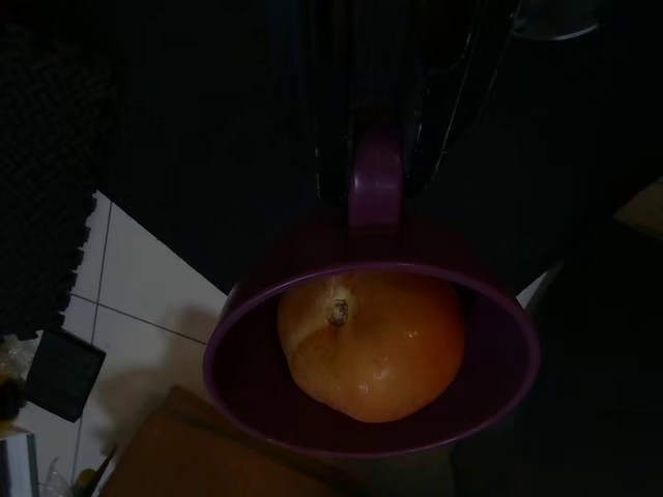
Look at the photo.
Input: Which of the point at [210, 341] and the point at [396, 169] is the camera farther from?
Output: the point at [210, 341]
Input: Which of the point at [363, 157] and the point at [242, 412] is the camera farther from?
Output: the point at [242, 412]
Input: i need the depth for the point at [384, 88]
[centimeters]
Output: 7.8 centimetres
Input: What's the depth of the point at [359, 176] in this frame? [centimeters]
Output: 7.2 centimetres
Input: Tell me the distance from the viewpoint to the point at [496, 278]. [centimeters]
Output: 8.8 centimetres
